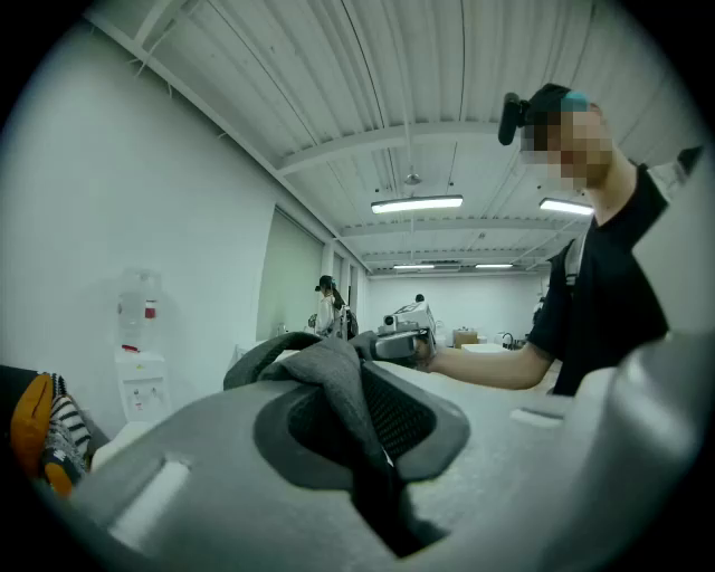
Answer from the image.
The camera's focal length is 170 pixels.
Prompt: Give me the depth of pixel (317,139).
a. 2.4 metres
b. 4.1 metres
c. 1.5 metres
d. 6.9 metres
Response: c.

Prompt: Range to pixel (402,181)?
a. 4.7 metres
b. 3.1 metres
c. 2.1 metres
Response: c.

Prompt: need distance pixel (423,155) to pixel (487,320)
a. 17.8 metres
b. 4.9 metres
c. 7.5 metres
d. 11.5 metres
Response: b.

